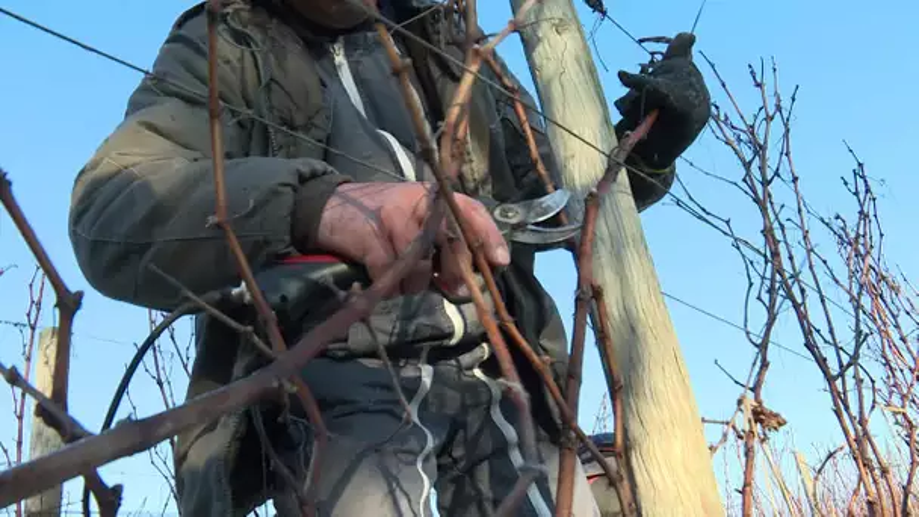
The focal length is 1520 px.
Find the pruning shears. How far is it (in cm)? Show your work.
Position in the image: (340, 274)
Edges: (265, 295), (579, 225)
Span in pixels = √((579 − 265)² + (295 − 225)²) = 322 px
Actual span ≈ 23.9 cm
Distance = focal length × actual span ÷ span in pixels = 1520 × 23.9 ÷ 322 = 112.8 cm
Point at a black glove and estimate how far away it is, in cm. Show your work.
Position in the image: (671, 118)
Edges: (640, 207), (683, 32)
Span in pixels = √((683 − 640)² + (207 − 32)²) = 180 px
Actual span ≈ 18.5 cm
Distance = focal length × actual span ÷ span in pixels = 1520 × 18.5 ÷ 180 = 156.2 cm
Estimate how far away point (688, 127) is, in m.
1.542
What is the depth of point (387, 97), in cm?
151.8
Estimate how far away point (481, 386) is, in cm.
136.3
